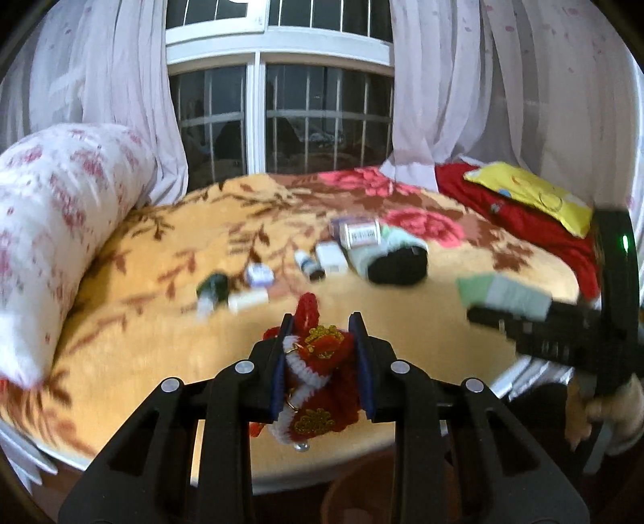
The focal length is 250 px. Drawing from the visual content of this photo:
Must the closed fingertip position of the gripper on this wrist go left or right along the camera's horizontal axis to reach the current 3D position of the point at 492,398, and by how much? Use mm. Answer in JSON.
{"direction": "right", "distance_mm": 54}

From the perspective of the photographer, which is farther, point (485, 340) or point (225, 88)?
point (225, 88)

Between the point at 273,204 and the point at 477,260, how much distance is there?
443 mm

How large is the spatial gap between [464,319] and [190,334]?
283mm

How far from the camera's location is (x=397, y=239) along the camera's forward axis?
381 mm

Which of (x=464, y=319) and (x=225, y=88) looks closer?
(x=464, y=319)

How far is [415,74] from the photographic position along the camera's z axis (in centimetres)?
51.9

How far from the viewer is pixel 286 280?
0.333 m

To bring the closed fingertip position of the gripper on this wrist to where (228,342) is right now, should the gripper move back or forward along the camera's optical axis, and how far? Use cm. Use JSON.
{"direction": "forward", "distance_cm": 7.9}

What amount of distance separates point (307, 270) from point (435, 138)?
69.4cm

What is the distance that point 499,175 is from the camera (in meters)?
0.551

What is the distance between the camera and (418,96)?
558 millimetres

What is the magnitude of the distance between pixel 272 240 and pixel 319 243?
0.262ft

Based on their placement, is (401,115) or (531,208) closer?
(531,208)

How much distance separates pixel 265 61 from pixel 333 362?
73.6 cm

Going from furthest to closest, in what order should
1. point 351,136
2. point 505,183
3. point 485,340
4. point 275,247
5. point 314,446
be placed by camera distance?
point 351,136 → point 505,183 → point 275,247 → point 485,340 → point 314,446

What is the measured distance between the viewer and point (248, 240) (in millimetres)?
407

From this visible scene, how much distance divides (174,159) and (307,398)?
720 millimetres

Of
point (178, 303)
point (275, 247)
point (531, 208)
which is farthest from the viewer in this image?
point (531, 208)

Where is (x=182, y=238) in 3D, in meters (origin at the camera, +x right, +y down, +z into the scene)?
(-0.259, -0.044, 0.403)

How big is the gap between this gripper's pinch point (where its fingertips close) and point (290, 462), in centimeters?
12.1

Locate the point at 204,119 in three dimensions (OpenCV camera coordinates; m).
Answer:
(-0.389, -0.462, 0.642)

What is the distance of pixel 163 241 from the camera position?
38.3 centimetres

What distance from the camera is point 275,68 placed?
617mm

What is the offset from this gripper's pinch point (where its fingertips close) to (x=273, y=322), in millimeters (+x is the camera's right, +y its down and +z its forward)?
(-50, 25, 108)

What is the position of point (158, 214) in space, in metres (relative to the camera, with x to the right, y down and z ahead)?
(-0.398, -0.114, 0.495)

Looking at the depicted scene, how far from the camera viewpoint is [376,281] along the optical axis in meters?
0.316
